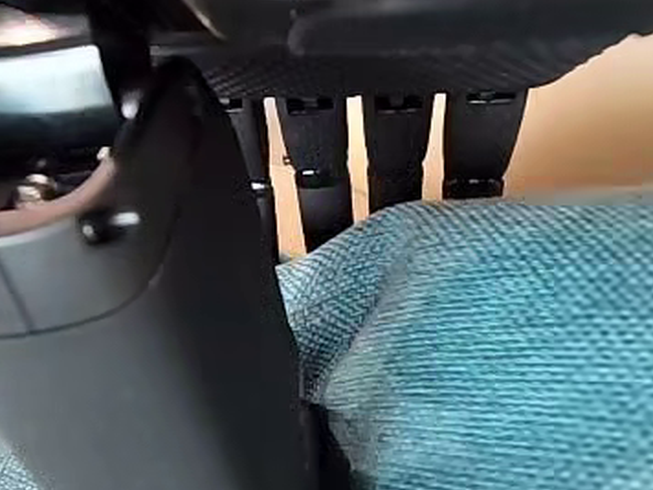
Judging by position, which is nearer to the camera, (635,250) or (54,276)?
(54,276)

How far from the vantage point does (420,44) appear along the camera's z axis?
0.197 ft

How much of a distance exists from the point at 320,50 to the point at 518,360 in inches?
1.86

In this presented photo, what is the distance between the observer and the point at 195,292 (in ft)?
0.182

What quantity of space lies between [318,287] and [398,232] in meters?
0.020

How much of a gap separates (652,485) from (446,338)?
0.029 m

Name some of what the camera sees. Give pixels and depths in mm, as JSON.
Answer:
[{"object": "teal woven fabric cushion", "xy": [613, 419], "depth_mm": 67}]

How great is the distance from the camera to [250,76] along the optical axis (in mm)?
80

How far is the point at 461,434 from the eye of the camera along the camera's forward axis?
0.074 meters

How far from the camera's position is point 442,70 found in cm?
7.9

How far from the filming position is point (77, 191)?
4.6cm

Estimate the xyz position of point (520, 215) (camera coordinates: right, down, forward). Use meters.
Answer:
(0.029, -0.004, 0.084)

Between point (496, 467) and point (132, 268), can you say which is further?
point (496, 467)

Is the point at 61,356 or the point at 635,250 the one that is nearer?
the point at 61,356

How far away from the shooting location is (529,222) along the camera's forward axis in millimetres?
82

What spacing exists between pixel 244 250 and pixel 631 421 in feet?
0.165

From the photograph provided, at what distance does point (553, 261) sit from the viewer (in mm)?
78

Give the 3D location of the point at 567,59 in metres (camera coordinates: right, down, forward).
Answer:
(0.032, -0.025, 0.073)
